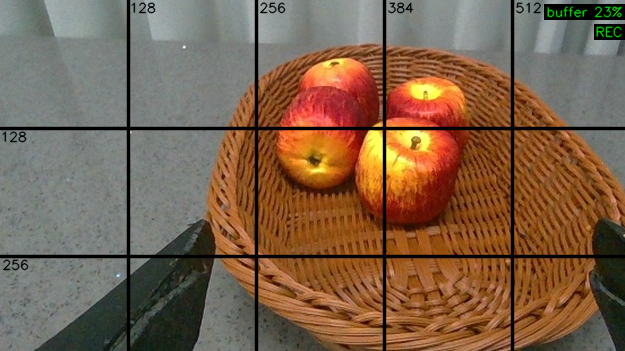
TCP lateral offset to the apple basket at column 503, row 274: 0.080 metres to the right
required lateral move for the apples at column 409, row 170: right
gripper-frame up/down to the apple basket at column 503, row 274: 0.140 metres down
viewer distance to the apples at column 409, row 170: 0.277 metres
